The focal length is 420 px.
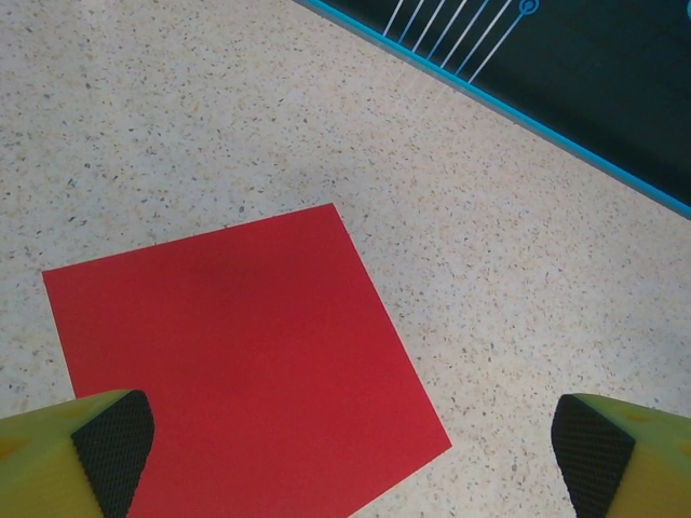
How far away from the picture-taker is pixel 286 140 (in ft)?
1.094

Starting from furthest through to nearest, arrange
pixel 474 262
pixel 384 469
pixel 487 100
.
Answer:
pixel 487 100 > pixel 474 262 > pixel 384 469

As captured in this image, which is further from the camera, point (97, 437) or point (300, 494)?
point (300, 494)

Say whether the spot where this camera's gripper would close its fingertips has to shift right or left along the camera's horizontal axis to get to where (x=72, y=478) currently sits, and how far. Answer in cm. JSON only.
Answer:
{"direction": "left", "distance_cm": 4.7}

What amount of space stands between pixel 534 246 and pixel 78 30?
0.412 meters

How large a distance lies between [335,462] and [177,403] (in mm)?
96

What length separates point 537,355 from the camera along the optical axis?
332 mm

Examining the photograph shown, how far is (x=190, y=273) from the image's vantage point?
26.0 centimetres

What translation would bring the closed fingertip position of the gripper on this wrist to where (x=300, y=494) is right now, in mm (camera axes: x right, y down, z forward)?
(-26, 96, 137)

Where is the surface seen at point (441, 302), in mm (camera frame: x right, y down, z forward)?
(73, 34, 320)

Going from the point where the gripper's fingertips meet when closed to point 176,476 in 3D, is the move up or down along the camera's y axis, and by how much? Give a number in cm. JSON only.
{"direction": "down", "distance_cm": 7.8}

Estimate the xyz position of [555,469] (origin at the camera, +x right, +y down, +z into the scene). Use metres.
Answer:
(0.149, 0.150, 0.294)

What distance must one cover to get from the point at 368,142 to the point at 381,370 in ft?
0.640

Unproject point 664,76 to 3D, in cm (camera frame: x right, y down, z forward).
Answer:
(32.5, -18.6, 42.4)

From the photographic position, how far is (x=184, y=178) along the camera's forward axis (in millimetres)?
287

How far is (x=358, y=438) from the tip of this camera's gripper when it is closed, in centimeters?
17.8

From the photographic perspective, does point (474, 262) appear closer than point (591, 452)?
No

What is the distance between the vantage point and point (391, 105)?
39.8 centimetres

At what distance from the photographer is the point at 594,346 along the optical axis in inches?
14.13

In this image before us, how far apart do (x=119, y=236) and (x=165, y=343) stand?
0.073 meters

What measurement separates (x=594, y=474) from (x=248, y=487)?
193 mm

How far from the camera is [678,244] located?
0.476m

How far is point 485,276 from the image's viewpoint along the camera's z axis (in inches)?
13.69

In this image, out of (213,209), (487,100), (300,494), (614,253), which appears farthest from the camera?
(487,100)

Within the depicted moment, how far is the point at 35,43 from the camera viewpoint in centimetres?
29.0

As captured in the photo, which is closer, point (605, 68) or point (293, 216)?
point (293, 216)

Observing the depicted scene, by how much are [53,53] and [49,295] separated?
0.181m
